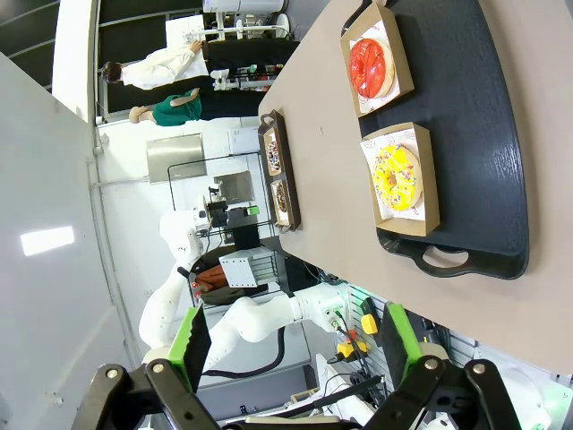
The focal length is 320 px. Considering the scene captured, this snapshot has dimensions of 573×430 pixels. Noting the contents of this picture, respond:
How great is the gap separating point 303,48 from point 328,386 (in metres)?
1.231

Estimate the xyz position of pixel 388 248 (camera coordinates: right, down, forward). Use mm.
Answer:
(160, 41, 497)

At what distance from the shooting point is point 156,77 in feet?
6.947

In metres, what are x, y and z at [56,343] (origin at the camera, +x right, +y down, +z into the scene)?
(-1.923, 1.007, 2.103)

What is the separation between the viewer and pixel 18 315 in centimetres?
165.3

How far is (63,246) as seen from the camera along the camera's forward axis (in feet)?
8.817

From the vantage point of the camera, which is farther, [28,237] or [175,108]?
[175,108]

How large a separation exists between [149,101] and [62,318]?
3.264 metres

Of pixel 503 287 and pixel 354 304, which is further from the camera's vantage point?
pixel 354 304

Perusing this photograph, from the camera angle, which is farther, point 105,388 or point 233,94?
point 233,94

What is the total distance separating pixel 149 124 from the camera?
13.502 ft

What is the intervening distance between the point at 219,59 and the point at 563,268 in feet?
8.286

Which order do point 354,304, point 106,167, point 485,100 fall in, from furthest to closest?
1. point 106,167
2. point 354,304
3. point 485,100

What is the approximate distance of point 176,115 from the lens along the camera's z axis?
2.750 metres

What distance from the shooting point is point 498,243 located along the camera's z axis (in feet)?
1.020

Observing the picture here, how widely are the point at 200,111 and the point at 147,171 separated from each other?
173.9 cm

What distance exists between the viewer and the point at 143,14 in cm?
404.7

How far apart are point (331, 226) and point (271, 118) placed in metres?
0.480

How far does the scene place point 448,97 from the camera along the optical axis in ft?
1.102

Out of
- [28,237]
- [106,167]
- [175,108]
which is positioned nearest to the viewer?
[28,237]

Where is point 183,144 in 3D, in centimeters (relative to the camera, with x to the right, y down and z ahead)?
(-140.3, -106.3, 419.6)

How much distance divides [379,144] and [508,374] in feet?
1.507

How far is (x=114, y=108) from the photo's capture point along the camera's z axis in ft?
13.641
